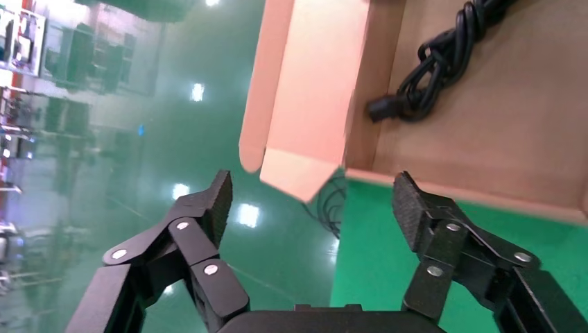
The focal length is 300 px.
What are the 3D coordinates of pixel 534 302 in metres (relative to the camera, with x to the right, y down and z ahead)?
(0.066, 0.036, 0.082)

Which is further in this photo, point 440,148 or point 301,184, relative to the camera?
point 301,184

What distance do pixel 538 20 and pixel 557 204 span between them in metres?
0.146

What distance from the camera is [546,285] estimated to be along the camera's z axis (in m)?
0.086

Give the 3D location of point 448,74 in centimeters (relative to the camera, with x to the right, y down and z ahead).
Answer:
(13.9, -8.6, 27.1)

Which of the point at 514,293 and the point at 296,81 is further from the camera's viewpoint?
the point at 296,81

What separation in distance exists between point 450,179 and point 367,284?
0.139 meters

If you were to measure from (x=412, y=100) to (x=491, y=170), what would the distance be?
0.093 metres

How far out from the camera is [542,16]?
237 mm

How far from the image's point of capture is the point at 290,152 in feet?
1.309

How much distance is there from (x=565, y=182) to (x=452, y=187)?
0.077 meters

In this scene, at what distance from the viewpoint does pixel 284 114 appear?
40.9 cm

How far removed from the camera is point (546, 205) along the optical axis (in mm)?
228

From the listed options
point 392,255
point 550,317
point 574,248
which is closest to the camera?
point 550,317

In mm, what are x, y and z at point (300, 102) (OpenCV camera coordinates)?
(8, -88, 392)

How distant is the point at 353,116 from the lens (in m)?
0.292

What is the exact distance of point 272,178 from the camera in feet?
1.364

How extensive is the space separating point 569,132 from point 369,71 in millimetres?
165

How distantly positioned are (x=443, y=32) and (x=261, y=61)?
0.242 m

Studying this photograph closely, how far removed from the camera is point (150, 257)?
10.2 cm

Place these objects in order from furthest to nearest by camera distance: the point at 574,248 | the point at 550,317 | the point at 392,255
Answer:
the point at 392,255 → the point at 574,248 → the point at 550,317

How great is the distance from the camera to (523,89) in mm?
242

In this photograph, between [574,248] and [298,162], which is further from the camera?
[298,162]
